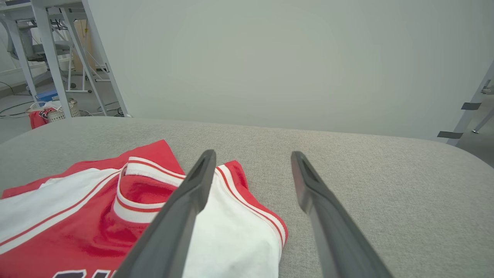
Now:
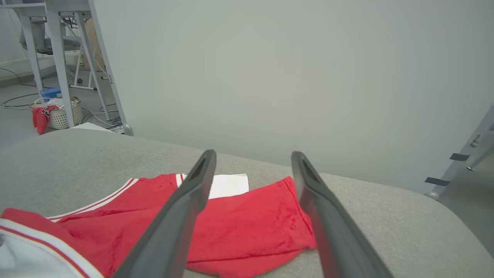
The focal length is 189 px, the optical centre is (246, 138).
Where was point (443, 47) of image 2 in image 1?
out of view
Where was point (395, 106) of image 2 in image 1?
[402, 59]
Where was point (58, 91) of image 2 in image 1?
[54, 93]
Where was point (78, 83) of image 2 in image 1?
[72, 88]
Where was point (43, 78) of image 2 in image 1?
[36, 85]
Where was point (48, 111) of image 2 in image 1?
[46, 113]
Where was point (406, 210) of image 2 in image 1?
[428, 152]
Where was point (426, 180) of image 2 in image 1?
[438, 135]
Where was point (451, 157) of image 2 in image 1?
[463, 107]
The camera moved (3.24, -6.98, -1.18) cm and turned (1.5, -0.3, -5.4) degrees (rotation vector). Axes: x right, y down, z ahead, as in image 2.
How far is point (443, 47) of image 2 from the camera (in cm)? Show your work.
Match in image 1: out of view, so can't triangulate
Depth ≈ 40.2 cm
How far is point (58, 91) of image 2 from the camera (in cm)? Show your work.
Match in image 1: (54, 93)
Lens distortion: too large to triangulate
Depth ≈ 139.4 cm
